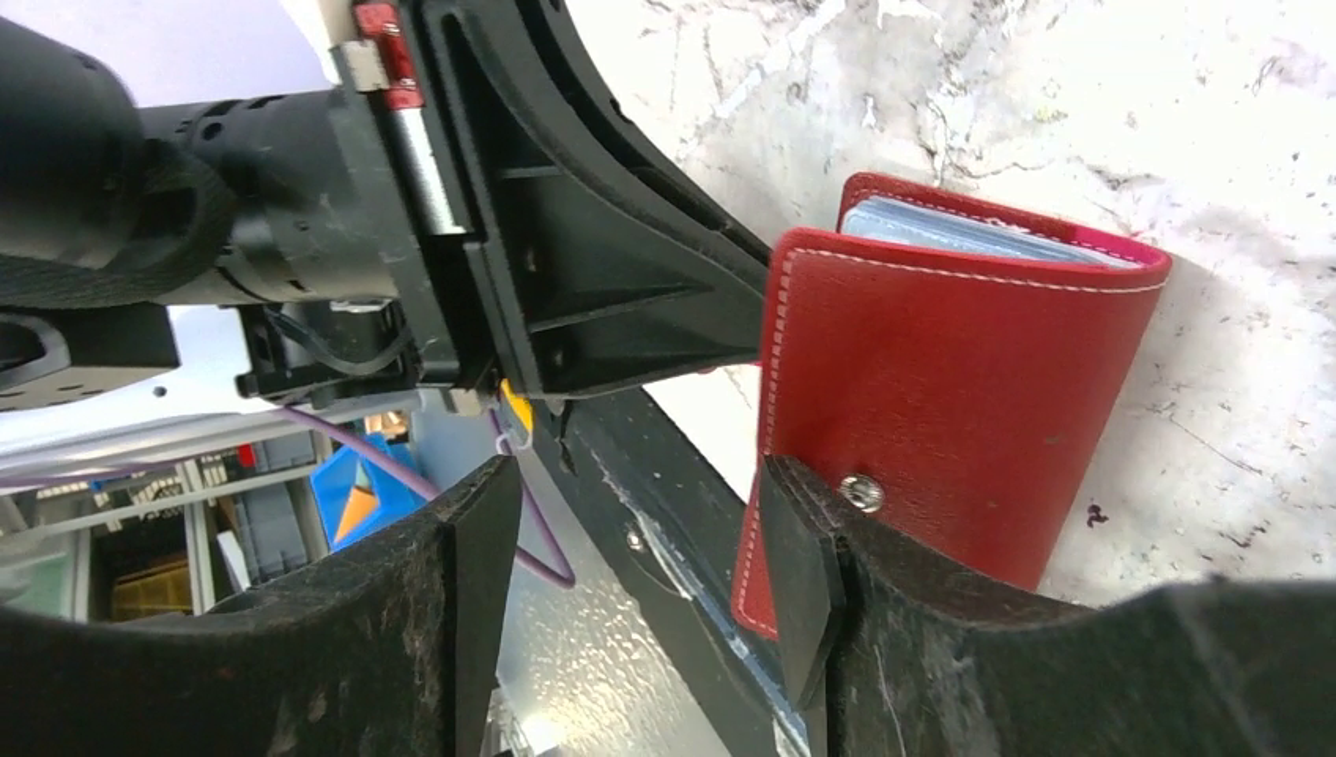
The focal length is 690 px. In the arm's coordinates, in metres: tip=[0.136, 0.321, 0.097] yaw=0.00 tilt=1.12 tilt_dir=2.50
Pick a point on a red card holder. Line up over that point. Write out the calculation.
Red card holder: pixel (949, 355)
Spot straight below the gripper: (901, 400)
Gap right in the picture ≈ 0.043 m
Gap up in the picture ≈ 0.029 m
Picture right, in the arm's axes = (cos(yaw), sin(yaw)) = (cos(0.00), sin(0.00)) = (1.000, 0.000)
Picture up, in the arm's axes = (-sin(yaw), cos(yaw)) = (0.000, 1.000)
Move = gap right × picture right + gap up × picture up = 0.043 × (1.000, 0.000) + 0.029 × (0.000, 1.000) = (0.043, 0.029) m
Target = tip + move = (0.136, 0.321) + (0.043, 0.029) = (0.179, 0.350) m
Distance to move = √(0.043² + 0.029²) = 0.052 m
Lined up before the move (within 0.02 m)? 0.052 ≥ 0.02, so no
